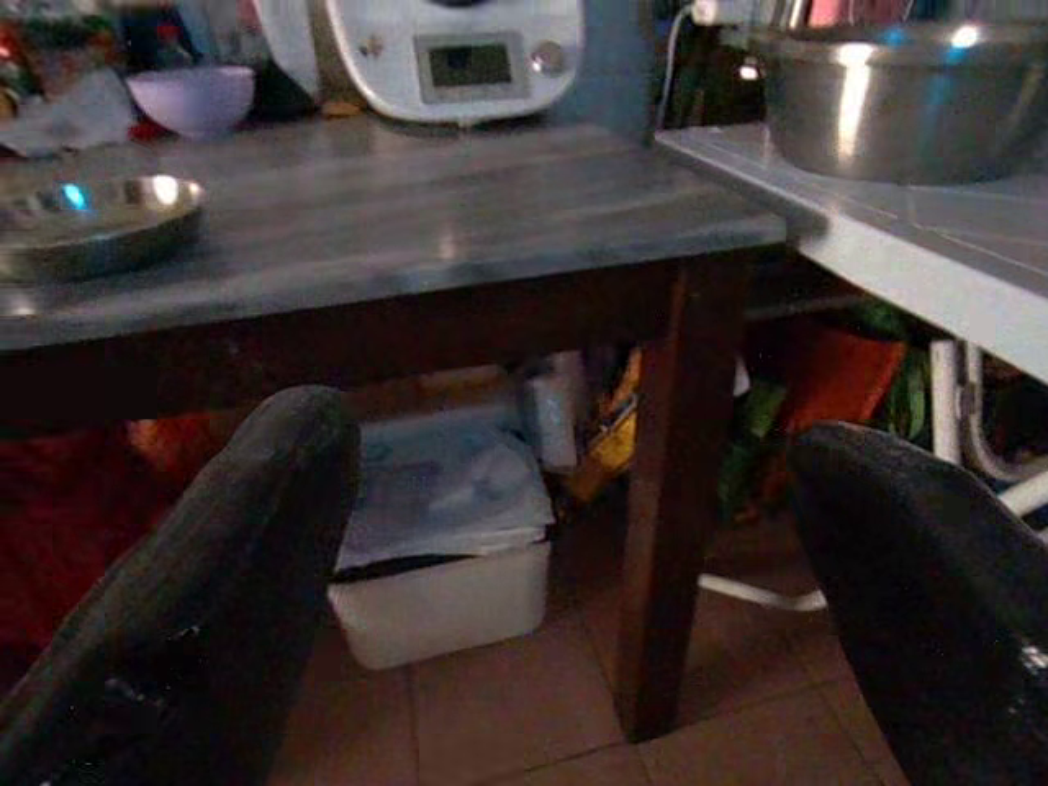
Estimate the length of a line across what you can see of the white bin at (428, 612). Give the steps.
Physical span: about 28.7 cm
Edge pixels: (342, 630), (546, 589)
Span in the image = sqrt((546 - 342)^2 + (630 - 589)^2) = 208 px
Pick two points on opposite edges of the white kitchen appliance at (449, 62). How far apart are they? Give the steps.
Physical span: about 25.9 cm
Edge pixels: (346, 62), (580, 62)
Span in the image = 580 - 346 = 234 px
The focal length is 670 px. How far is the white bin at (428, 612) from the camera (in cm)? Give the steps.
Depth = focal length * physical span / span in the image = 670 * 28.7 / 208 = 92.4 cm
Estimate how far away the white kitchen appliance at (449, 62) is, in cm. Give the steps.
Depth = focal length * physical span / span in the image = 670 * 25.9 / 234 = 74.2 cm
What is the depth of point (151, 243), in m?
0.414
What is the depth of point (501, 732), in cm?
89.2
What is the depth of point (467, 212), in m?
0.497
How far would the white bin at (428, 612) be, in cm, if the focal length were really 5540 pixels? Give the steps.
Depth = focal length * physical span / span in the image = 5540 * 28.7 / 208 = 764.4 cm
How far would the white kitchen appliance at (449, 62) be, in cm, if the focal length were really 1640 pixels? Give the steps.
Depth = focal length * physical span / span in the image = 1640 * 25.9 / 234 = 181.5 cm
